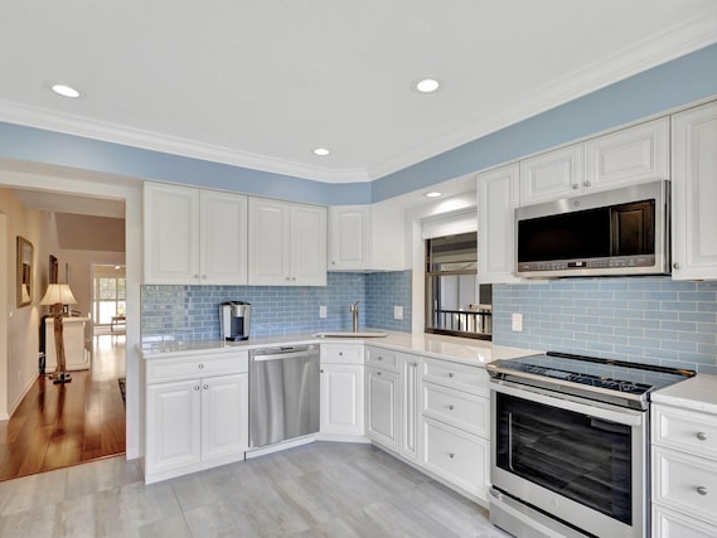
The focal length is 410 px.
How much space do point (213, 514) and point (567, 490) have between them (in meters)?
2.01

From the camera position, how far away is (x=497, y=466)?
2.34 m

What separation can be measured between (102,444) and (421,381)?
2861 millimetres

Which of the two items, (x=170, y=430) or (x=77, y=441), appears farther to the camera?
(x=77, y=441)

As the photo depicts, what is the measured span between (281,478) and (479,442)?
1.44 meters

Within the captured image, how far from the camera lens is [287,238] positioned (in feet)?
12.3

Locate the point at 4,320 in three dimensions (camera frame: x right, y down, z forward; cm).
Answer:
(-355, 52, 424)

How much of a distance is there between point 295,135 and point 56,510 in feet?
9.35

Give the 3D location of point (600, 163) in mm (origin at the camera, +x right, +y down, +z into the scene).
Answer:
(1260, -551, 2111)

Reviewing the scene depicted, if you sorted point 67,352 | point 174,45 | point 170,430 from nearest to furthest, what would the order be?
point 174,45
point 170,430
point 67,352

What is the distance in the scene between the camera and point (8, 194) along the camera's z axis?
4.27 metres

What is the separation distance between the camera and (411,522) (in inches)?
94.1

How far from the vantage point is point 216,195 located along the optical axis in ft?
11.1

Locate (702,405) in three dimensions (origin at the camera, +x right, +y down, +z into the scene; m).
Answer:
(1.32, 0.52, 1.54)

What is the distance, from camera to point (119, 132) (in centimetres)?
288

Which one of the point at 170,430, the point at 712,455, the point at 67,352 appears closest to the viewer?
the point at 712,455

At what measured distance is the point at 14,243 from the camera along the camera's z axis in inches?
179

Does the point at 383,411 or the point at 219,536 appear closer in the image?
the point at 219,536

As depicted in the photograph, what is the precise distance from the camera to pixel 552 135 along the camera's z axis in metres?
2.29

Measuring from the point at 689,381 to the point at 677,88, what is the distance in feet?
4.33

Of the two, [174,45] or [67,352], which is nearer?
[174,45]

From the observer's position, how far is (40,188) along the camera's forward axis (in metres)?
3.00

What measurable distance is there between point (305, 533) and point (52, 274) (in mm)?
7767
